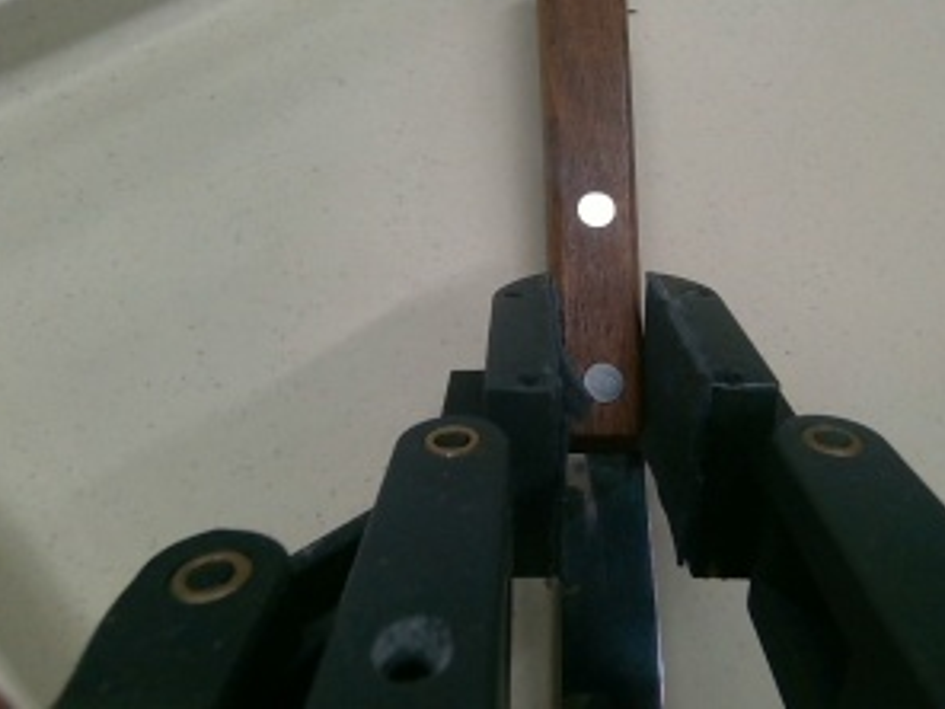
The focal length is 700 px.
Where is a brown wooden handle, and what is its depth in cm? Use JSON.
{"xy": [582, 11], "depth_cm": 10.0}
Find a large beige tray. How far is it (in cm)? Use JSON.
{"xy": [199, 212], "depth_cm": 11.3}
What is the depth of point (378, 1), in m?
0.133
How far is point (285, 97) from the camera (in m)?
0.123
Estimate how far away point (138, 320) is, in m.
0.106
